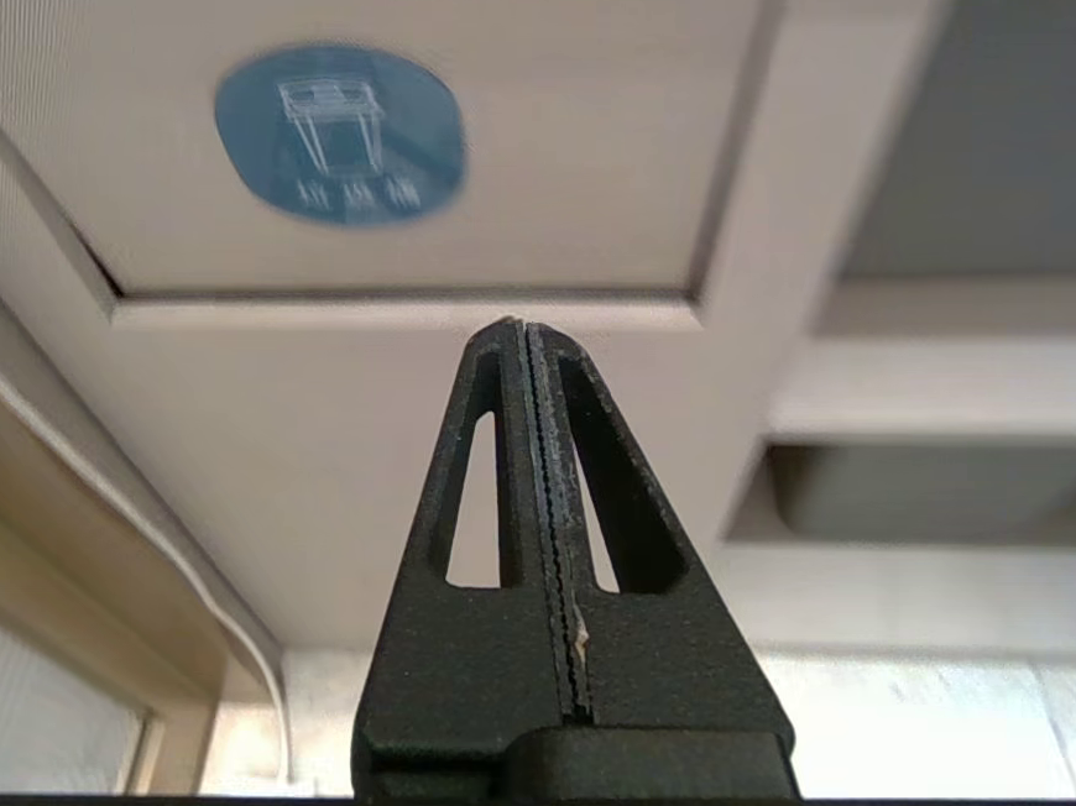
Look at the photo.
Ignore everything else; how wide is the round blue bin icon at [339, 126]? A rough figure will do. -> 101 millimetres wide.
